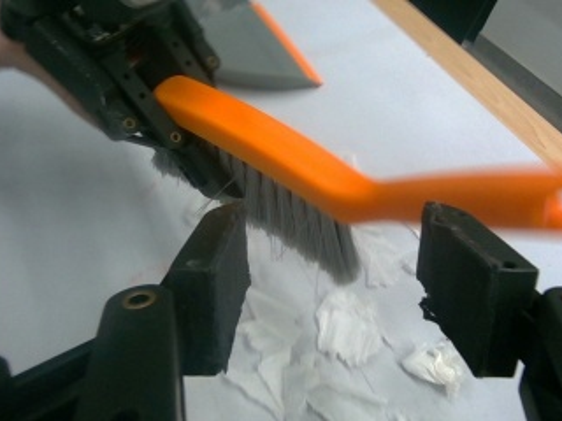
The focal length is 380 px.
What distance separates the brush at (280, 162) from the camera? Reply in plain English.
The distance between the camera and the brush at (280, 162) comes out to 16.8 centimeters.

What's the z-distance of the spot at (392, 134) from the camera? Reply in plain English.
In this image, the depth of the spot at (392, 134) is roughly 39.0 centimeters.

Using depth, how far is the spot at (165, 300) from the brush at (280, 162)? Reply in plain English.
The straight-line distance between the spot at (165, 300) and the brush at (280, 162) is 10.9 centimeters.

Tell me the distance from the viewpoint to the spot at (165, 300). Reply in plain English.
The photo places the spot at (165, 300) at a depth of 6.8 centimeters.

